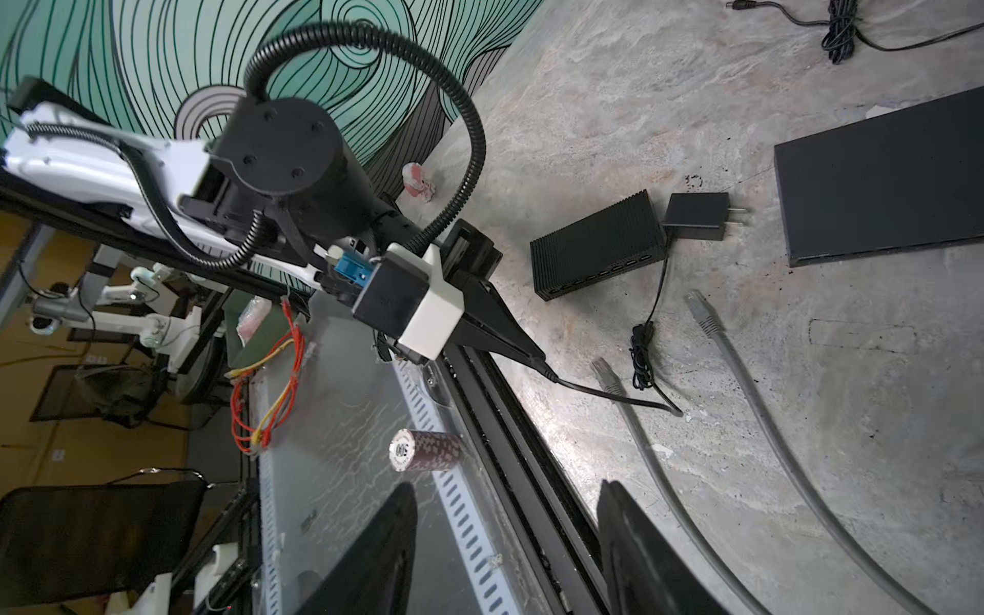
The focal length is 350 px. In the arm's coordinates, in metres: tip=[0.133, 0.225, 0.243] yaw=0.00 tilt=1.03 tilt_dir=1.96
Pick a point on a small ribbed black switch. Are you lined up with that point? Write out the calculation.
Small ribbed black switch: pixel (596, 245)
Going straight down, the gripper lands at: (662, 486)
Offset right in the image ≈ -0.021 m
Offset up in the image ≈ 0.214 m
Image right, in the arm's axes = (cos(yaw), sin(yaw)) = (cos(0.00), sin(0.00)) = (1.000, 0.000)
Image up, in the arm's axes = (-sin(yaw), cos(yaw)) = (0.000, 1.000)
Move = offset right × image right + offset up × image up = -0.021 × (1.000, 0.000) + 0.214 × (0.000, 1.000) = (-0.021, 0.214) m
Goal = tip + move = (0.133, 0.225) + (-0.021, 0.214) = (0.112, 0.439) m
Length of the move = √((-0.021)² + 0.214²) = 0.215 m
Lined up (within 0.02 m)? 0.215 ≥ 0.02, so no
